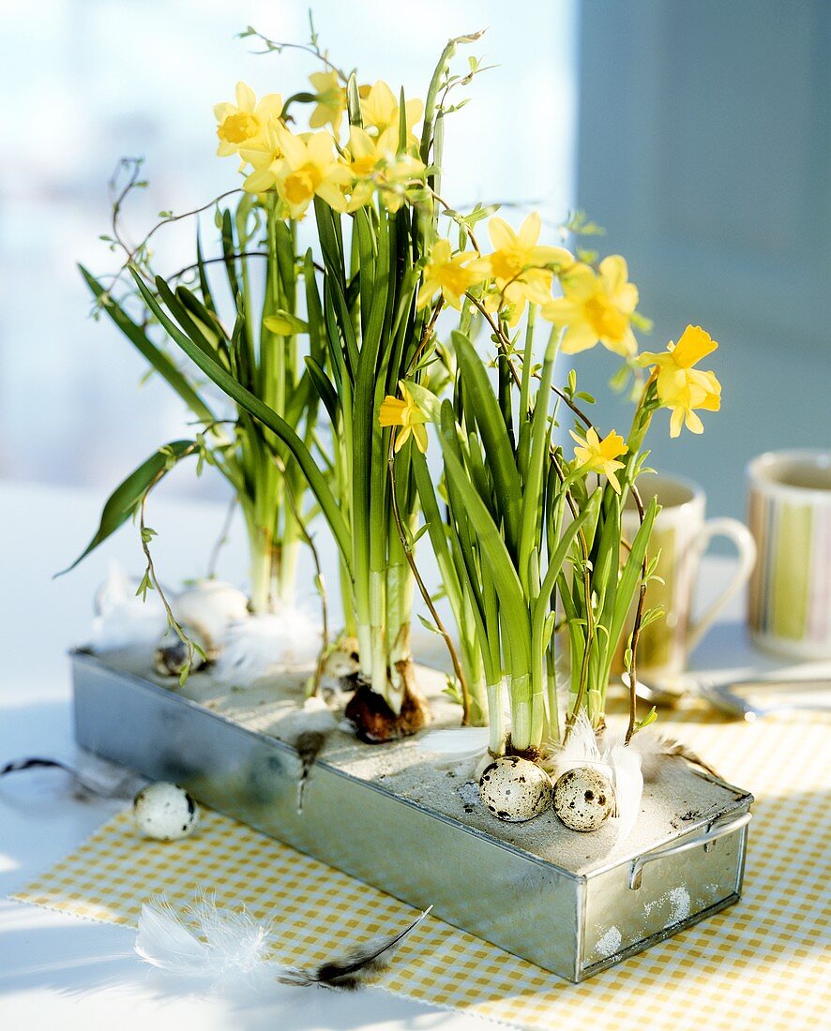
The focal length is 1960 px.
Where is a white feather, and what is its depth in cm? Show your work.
Pixel: (204, 941)
Opposite edges: (139, 932), (268, 950)
Size in pixels = √((268 - 139)² + (950 - 932)²) = 130 px
True size ≈ 5.2 cm
Distance = focal length × true size / size in pixels = 1960 × 5.2 / 130 = 78.4 cm
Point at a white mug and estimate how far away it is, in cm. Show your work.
Pixel: (681, 573)
Opposite edges: (669, 676), (689, 482)
Size in pixels = √((689 - 669)² + (676 - 482)²) = 195 px
True size ≈ 10.0 cm
Distance = focal length × true size / size in pixels = 1960 × 10.0 / 195 = 100.5 cm
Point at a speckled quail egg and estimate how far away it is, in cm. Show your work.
Pixel: (515, 789)
Opposite edges: (480, 777), (551, 801)
Size in pixels = √((551 - 480)² + (801 - 777)²) = 75 px
True size ≈ 2.9 cm
Distance = focal length × true size / size in pixels = 1960 × 2.9 / 75 = 75.8 cm
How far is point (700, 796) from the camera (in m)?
0.789
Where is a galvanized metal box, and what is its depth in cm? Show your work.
Pixel: (422, 837)
Opposite edges: (76, 724), (727, 904)
Size in pixels = √((727 - 76)² + (904 - 724)²) = 675 px
True size ≈ 27.2 cm
Distance = focal length × true size / size in pixels = 1960 × 27.2 / 675 = 79.0 cm
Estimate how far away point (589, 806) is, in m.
0.753
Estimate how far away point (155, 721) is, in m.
0.902
